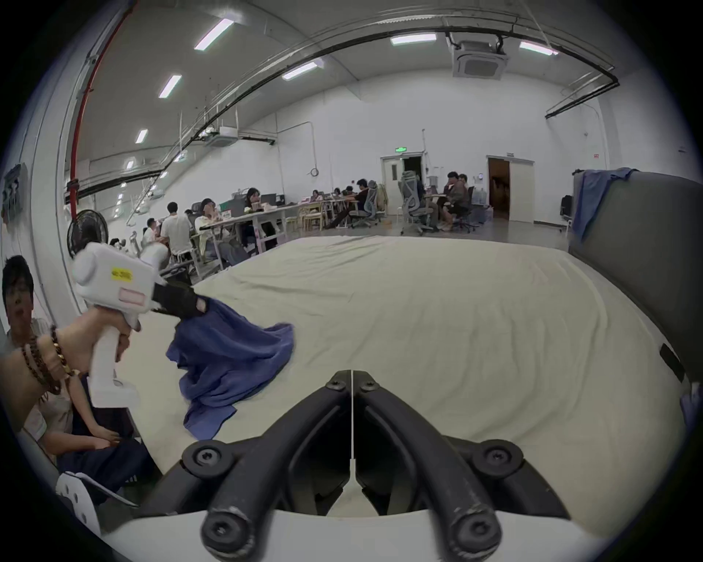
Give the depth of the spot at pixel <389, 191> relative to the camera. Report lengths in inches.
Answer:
264.7 inches
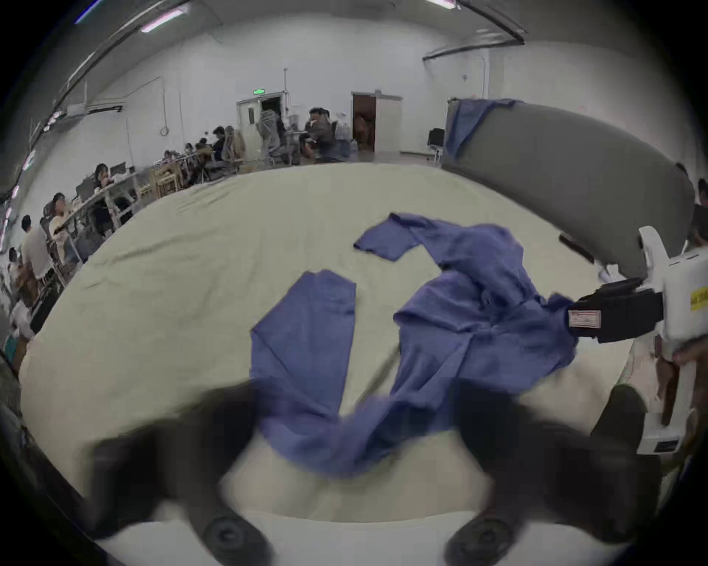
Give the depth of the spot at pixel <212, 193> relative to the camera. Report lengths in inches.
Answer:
29.4 inches
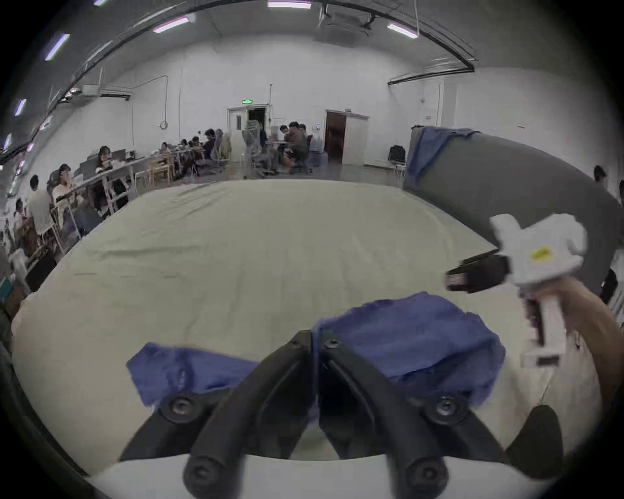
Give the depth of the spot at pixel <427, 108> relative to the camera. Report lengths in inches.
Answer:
206.4 inches
